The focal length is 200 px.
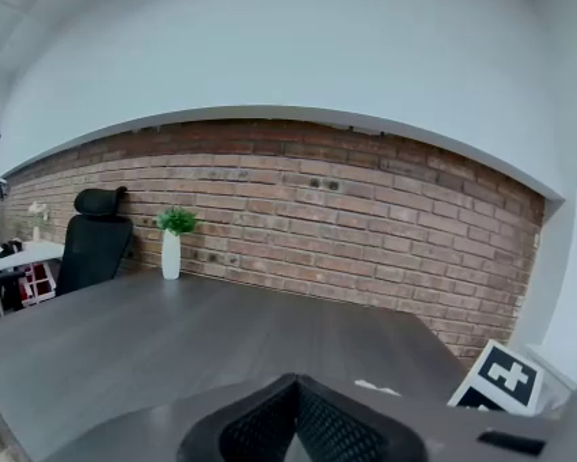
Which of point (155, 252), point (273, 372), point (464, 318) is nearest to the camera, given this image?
point (273, 372)

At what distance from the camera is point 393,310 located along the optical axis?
0.741 m

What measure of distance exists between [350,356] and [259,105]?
2.702 ft

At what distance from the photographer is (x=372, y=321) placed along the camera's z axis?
617mm

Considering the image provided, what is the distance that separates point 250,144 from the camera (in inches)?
32.85

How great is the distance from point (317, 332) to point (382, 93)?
0.798 meters

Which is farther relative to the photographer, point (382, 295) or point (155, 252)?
point (155, 252)

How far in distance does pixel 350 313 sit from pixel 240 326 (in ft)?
1.303

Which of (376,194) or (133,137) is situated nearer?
(376,194)

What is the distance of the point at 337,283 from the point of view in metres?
0.782

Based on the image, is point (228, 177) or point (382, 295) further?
point (228, 177)

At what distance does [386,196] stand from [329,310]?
484mm

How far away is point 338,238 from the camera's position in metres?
0.783

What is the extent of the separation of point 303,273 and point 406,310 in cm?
46.6

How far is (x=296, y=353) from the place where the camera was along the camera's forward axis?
1.311ft

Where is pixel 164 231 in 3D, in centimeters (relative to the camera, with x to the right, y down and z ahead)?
(-48.6, -1.2, 75.1)

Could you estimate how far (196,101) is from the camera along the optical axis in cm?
72.2

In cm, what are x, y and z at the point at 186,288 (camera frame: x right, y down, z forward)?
(-38.0, 20.2, 69.4)

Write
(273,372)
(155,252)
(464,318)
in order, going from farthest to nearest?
(155,252), (464,318), (273,372)

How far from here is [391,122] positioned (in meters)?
0.635

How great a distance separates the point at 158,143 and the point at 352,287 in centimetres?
111.8

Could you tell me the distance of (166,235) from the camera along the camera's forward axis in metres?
0.752

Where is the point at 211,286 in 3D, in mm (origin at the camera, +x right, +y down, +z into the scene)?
(-306, 208, 755)
